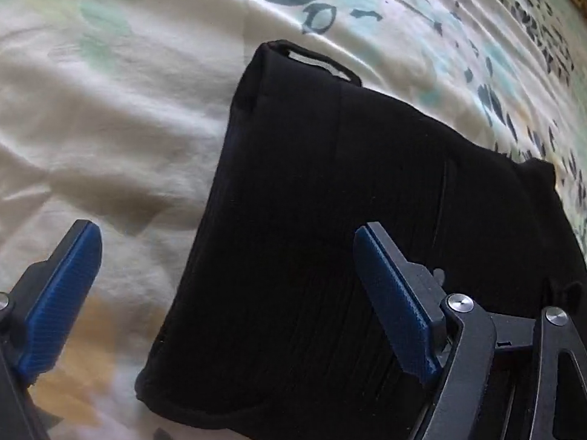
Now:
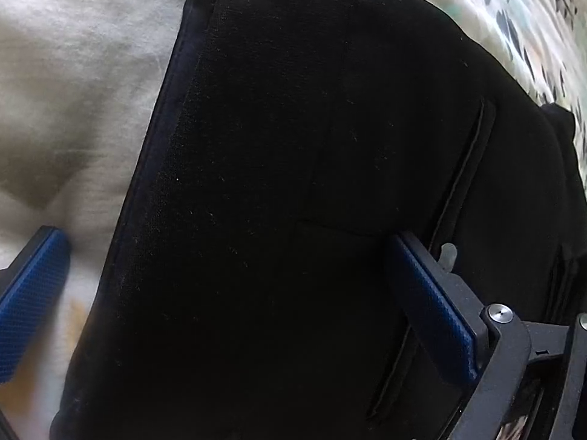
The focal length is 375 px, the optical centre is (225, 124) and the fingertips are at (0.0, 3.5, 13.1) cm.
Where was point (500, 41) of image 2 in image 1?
[479, 112]
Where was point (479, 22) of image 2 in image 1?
[458, 100]
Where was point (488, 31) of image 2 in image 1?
[466, 105]
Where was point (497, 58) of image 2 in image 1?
[459, 129]
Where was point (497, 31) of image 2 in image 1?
[477, 104]
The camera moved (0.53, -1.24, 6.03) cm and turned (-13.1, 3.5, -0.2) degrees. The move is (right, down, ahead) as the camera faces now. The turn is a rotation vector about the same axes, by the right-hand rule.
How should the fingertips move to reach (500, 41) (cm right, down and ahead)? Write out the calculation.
In image 1: (479, 112)
Lens distortion: too large to triangulate
Estimated depth ≈ 20.9 cm
Right of the camera ≈ 19.6 cm
Down from the camera ≈ -5.9 cm
Offset = (right, down, depth) − fingertips = (19.6, -5.9, 20.9) − (0.0, 3.5, 13.1) = (19.6, -9.4, 7.8) cm
Would the fingertips close on that exact spot? no
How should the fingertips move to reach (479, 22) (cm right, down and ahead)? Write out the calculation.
In image 1: (458, 100)
Lens distortion: too large to triangulate
Estimated depth ≈ 19.9 cm
Right of the camera ≈ 16.8 cm
Down from the camera ≈ -6.8 cm
Offset = (right, down, depth) − fingertips = (16.8, -6.8, 19.9) − (0.0, 3.5, 13.1) = (16.8, -10.3, 6.8) cm
Would the fingertips close on that exact spot? no
